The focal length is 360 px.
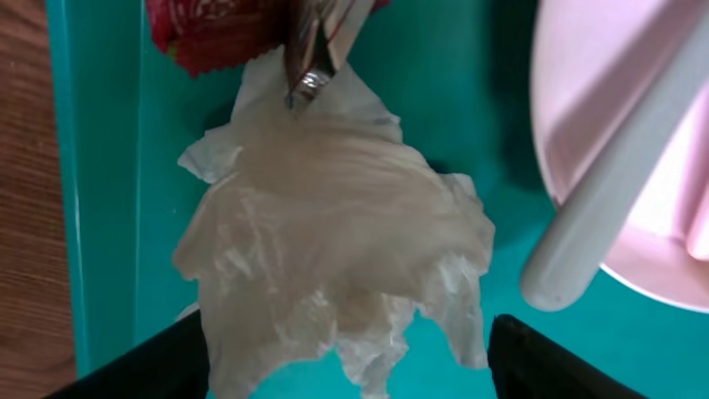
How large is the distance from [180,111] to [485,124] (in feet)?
0.32

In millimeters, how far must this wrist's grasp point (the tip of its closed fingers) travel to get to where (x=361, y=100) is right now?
61

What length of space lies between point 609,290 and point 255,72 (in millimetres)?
155

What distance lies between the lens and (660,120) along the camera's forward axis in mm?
91

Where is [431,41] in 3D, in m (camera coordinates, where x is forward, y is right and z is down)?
(0.103, 0.022, -0.046)

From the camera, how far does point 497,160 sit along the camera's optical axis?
0.389ft

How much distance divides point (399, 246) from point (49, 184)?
136 millimetres

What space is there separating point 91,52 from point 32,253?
9.8 cm

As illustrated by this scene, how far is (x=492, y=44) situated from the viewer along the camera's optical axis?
103 mm

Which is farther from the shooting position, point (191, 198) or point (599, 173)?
point (191, 198)

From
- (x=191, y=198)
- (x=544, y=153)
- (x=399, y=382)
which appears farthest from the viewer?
(x=399, y=382)

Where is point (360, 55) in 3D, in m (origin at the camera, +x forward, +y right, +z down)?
(0.106, 0.001, -0.042)

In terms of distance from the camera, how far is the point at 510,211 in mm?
127

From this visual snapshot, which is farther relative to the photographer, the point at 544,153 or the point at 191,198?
the point at 191,198

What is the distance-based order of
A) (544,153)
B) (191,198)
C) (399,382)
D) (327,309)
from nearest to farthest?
(327,309), (544,153), (191,198), (399,382)

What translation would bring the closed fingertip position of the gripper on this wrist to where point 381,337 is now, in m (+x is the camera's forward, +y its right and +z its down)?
(-0.020, 0.006, -0.005)

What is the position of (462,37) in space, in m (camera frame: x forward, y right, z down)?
(0.102, 0.030, -0.047)

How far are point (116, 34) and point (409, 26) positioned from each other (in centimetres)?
8.3

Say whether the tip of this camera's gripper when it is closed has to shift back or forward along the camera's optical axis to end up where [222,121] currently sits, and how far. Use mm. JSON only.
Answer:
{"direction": "forward", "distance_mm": 21}

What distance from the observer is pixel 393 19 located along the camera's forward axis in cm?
10.1

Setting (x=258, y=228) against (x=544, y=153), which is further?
(x=544, y=153)

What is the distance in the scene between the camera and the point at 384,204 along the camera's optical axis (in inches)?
3.04

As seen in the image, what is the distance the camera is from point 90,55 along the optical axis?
3.90 inches

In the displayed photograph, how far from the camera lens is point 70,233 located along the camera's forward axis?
0.12m

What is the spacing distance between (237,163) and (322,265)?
1.30 inches

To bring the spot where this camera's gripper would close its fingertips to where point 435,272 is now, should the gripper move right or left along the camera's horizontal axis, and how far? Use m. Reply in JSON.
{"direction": "right", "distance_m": 0.018}

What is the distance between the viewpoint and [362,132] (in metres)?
0.09
